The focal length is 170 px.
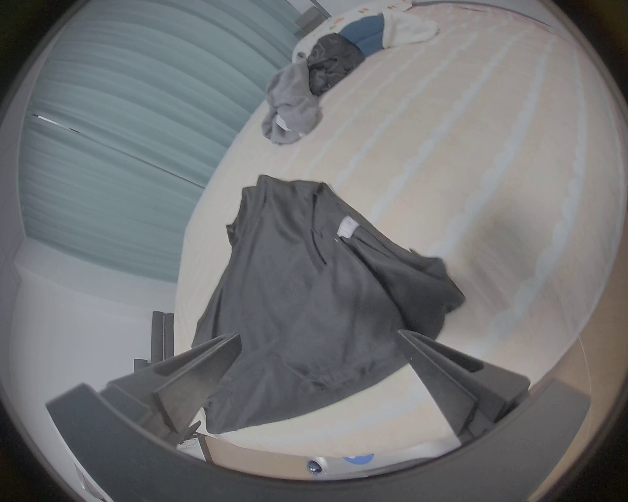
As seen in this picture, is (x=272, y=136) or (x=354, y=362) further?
(x=272, y=136)

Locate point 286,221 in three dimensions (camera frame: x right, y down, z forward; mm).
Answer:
(-41, -46, 257)

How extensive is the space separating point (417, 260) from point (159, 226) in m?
2.112

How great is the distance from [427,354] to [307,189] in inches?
9.37

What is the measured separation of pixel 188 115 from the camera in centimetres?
89.1

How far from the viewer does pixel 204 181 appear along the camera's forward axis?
1.344 meters

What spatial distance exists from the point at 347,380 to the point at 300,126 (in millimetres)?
418

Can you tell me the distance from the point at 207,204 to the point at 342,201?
903 mm

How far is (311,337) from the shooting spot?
0.595ft

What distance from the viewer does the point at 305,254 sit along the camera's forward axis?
0.223 metres

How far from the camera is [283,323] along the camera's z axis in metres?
0.219

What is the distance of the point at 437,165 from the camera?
139 millimetres

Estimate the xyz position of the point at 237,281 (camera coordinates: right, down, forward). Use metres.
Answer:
(-0.154, 0.061, 0.326)

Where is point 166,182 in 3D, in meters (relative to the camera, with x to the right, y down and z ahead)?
(-1.313, -0.613, 1.156)

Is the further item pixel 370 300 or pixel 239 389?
pixel 239 389

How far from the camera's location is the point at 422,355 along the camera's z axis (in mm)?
62

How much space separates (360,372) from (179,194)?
1.855 metres

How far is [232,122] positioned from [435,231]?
63.52 inches

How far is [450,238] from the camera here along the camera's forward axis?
0.401 feet

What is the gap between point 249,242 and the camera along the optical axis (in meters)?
0.329

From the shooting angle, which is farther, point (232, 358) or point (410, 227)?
point (410, 227)

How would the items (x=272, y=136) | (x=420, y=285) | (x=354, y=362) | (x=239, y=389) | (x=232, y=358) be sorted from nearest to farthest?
(x=232, y=358)
(x=420, y=285)
(x=354, y=362)
(x=239, y=389)
(x=272, y=136)

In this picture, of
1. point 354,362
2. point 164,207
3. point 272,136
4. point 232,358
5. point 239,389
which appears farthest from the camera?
point 164,207
